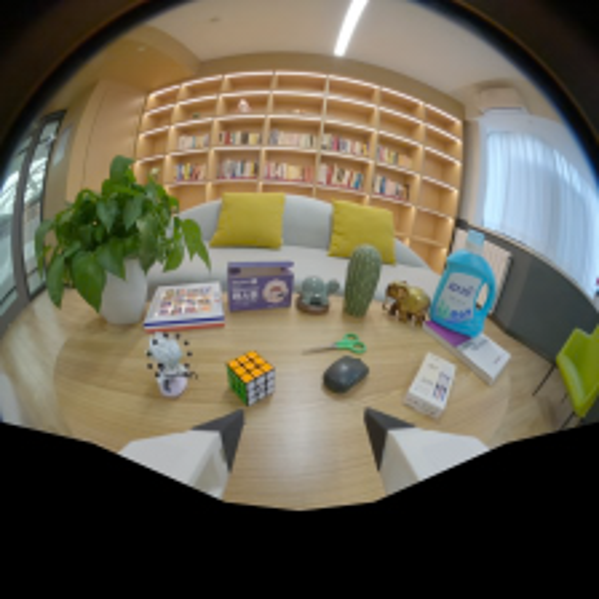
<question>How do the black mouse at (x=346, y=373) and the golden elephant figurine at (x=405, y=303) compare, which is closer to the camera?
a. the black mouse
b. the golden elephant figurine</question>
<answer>a. the black mouse</answer>
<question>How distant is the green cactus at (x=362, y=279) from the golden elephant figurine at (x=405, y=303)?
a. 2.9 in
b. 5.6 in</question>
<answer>b. 5.6 in</answer>
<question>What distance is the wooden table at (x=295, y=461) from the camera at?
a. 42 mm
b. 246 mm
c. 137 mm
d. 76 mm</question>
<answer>b. 246 mm</answer>
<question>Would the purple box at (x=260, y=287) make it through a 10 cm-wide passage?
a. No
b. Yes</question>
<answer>a. No</answer>
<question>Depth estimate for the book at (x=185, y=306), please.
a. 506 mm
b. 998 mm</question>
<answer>a. 506 mm</answer>
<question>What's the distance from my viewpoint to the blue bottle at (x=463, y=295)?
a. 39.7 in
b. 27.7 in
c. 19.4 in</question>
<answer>c. 19.4 in</answer>
